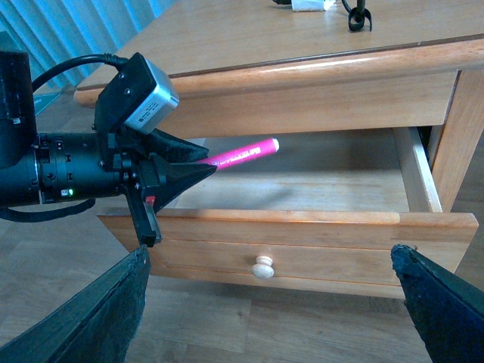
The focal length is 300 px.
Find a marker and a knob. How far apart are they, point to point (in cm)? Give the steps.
Marker: pixel (242, 153), depth ≈ 30.8 cm
Knob: pixel (262, 267), depth ≈ 31.4 cm
Difference across the image ≈ 12.0 cm
Depth difference = 31.4 - 30.8 = 0.6 cm
Straight-line distance = √(difference across the image² + depth difference²) = √(12.0² + 0.6²) = 12.0 cm
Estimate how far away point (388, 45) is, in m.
0.266
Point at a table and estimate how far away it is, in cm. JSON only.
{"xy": [265, 44], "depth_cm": 33.1}
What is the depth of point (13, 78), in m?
0.180
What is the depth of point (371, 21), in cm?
29.7
